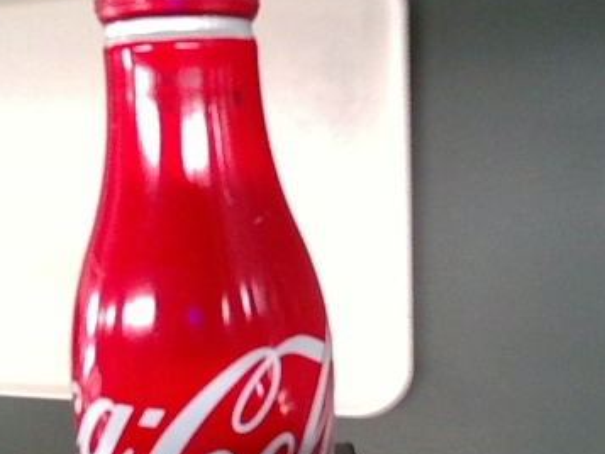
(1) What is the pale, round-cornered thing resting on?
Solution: A dark grey surface
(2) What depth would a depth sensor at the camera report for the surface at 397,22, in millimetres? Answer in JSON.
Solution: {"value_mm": 364}
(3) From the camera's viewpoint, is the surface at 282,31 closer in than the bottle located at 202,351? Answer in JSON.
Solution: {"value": false}
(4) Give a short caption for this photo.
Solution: Close-up of a red Coca-Cola bottle
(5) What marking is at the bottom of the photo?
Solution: White cursive lettering
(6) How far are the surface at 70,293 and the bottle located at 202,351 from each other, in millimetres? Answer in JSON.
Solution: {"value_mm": 352}
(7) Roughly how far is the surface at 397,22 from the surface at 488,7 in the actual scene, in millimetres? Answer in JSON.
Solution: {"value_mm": 48}
